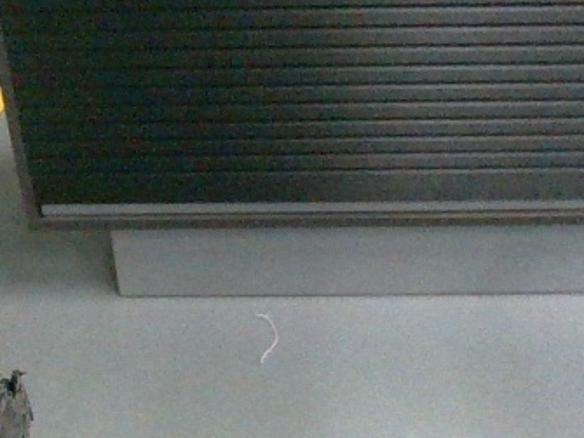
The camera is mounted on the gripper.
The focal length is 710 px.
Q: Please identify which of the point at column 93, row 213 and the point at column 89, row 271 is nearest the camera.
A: Should be the point at column 93, row 213.
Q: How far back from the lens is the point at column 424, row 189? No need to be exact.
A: Roughly 35 inches from the viewpoint.
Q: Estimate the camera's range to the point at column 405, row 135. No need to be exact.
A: About 34 inches.
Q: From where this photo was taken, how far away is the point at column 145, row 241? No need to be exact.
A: Depth: 38 inches.
